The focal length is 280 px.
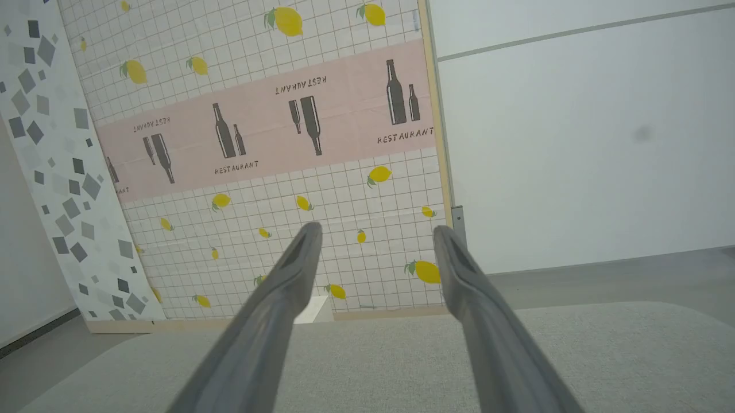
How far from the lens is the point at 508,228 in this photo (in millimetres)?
1065

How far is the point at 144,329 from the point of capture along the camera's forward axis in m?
1.284

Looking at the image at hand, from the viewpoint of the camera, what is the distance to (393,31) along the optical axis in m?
0.811

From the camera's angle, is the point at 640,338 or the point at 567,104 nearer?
the point at 640,338

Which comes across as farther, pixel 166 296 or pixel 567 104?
pixel 166 296

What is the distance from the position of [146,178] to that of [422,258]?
3.532 feet

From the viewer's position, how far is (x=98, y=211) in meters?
1.150

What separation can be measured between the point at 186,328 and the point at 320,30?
4.313 feet

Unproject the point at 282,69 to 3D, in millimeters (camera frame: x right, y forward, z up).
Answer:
(-272, 885, 427)

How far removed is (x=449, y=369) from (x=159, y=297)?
4.410ft

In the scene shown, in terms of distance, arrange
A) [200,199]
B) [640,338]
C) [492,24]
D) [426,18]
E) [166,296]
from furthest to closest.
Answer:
[166,296] → [200,199] → [492,24] → [426,18] → [640,338]

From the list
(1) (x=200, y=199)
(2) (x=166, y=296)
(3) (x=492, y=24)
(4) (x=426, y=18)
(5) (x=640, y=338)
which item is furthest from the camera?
(2) (x=166, y=296)

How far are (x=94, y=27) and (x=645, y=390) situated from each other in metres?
1.655

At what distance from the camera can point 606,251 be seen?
1023mm

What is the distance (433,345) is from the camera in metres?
0.406

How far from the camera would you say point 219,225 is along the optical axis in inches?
41.89

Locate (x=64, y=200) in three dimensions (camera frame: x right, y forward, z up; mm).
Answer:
(-1319, 1169, 23)

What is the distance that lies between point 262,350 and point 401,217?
881 millimetres

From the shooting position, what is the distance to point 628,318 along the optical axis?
15.30 inches

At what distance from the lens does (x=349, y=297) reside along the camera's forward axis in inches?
40.93

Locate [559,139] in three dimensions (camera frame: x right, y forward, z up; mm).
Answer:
(651, 966, 228)

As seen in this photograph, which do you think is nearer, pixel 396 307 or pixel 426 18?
pixel 426 18

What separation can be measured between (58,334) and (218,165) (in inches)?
61.61
